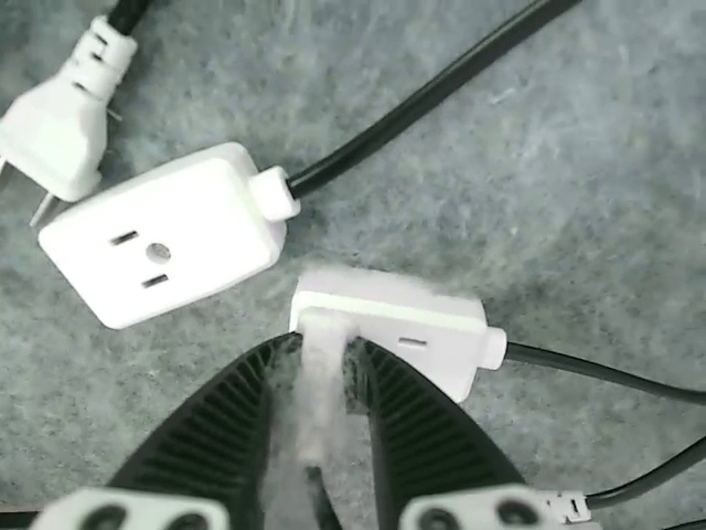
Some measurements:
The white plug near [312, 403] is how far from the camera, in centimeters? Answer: I'd say 11.6 cm.
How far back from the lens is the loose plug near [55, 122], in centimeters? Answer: About 10.8 cm from the camera.
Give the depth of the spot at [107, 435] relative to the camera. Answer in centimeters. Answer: Looks like 17.2 cm.
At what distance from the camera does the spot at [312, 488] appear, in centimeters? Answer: The spot at [312, 488] sits about 10.8 cm away.
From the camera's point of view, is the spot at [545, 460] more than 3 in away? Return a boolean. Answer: true
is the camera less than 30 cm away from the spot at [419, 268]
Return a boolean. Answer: true
